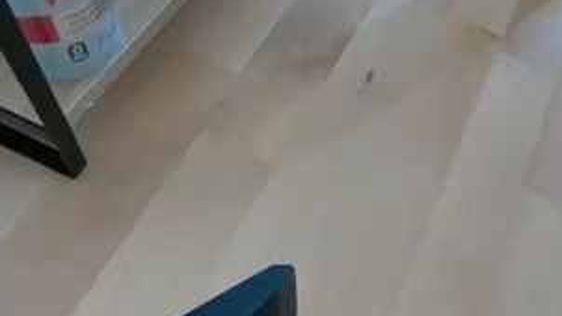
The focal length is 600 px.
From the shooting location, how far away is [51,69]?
30.4 centimetres

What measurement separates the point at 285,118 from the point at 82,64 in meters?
0.114

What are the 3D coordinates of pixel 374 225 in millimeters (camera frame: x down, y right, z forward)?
(38, 53, 335)

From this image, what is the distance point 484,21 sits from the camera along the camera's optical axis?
16.56 inches

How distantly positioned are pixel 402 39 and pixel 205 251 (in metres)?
0.196

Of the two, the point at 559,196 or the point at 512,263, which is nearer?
the point at 512,263

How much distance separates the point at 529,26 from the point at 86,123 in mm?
303

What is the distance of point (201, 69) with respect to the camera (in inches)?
15.07

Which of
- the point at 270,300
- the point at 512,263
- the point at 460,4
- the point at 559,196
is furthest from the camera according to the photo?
the point at 460,4

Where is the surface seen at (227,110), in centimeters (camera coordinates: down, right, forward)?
(-2.7, -2.9, 36.9)

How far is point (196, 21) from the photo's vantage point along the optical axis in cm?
40.3

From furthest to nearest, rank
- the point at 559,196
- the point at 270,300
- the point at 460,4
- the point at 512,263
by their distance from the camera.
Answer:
the point at 460,4 > the point at 559,196 > the point at 512,263 > the point at 270,300

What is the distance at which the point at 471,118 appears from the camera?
14.80 inches

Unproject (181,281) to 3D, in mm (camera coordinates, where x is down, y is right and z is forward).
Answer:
(62, -48, 315)

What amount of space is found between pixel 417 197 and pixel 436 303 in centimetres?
6.4

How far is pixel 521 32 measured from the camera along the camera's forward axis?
1.373 ft

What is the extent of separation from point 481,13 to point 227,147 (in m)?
0.212

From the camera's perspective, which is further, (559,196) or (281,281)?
(559,196)

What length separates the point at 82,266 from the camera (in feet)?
1.040

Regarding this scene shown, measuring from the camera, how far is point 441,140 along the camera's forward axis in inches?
14.42

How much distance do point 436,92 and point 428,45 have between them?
39 millimetres

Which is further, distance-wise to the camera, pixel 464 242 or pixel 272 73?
pixel 272 73

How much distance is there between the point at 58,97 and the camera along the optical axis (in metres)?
0.311
